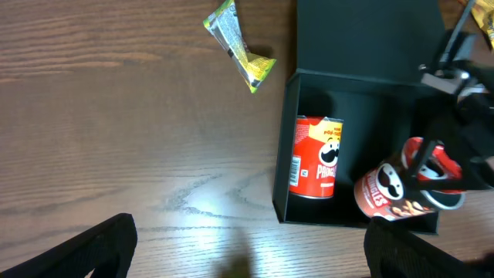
up/down move to align with the box at column 367, row 41 (tool frame): Up 46 millimetres.
the box at column 367, row 41 L/R of the gripper: Right.
left/right shift for the red can at column 318, row 132: Right 85 millimetres.
finger-to-yellow packet at column 255, row 65 gap: 271 millimetres.
depth to the red can at column 318, row 132: 306 millimetres.
the box at column 367, row 41 depth from viewpoint: 296 millimetres.
